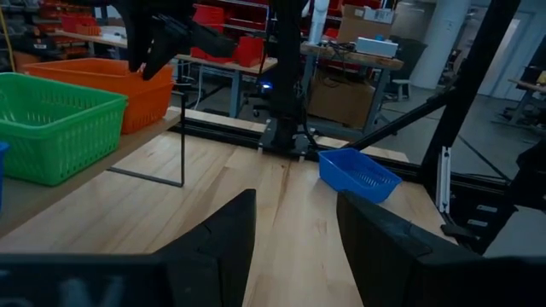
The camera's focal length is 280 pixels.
Question: Compared with the jaws, is the green basket at 46,114 on the left or the right?
Answer: Left

Question: The orange basket at 86,75: left or right of the hand?
Answer: Left

Question: how far forward must the claw go to be level with the green basket at 46,114
Measure in meters.
Answer: About 0.231 m

Question: in gripper frame, up/down to the orange basket at 86,75? Measure in meters.
Answer: 0.034 m up

Question: Tool tip moves 0.14 m along its heading. Still short of the orange basket at 86,75 afterwards?
Answer: Yes

